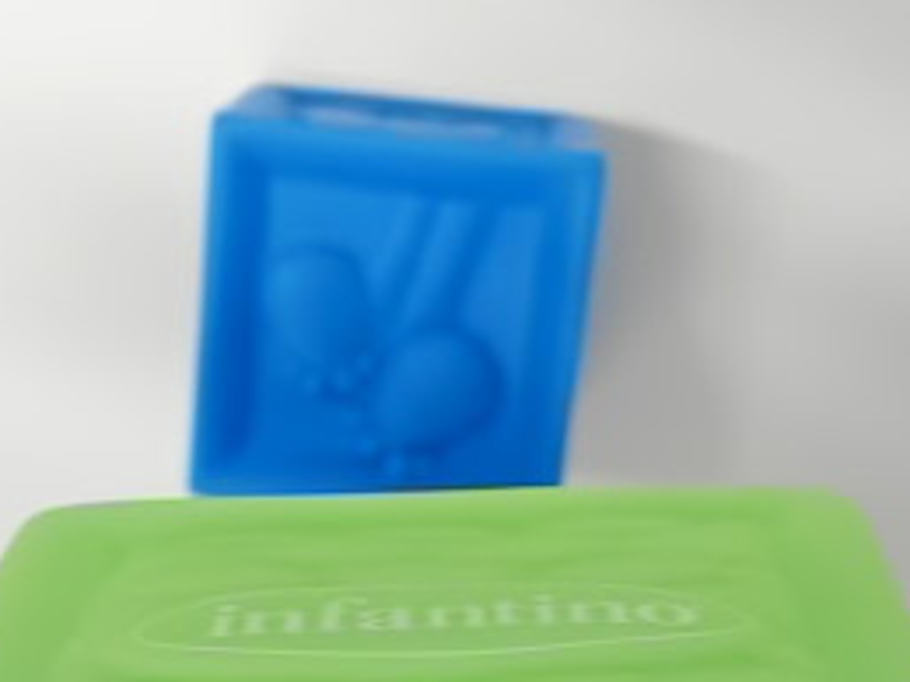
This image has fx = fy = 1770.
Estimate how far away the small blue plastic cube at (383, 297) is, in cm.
24.3
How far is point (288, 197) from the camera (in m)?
0.242
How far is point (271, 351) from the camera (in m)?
0.248
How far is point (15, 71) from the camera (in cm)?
28.5
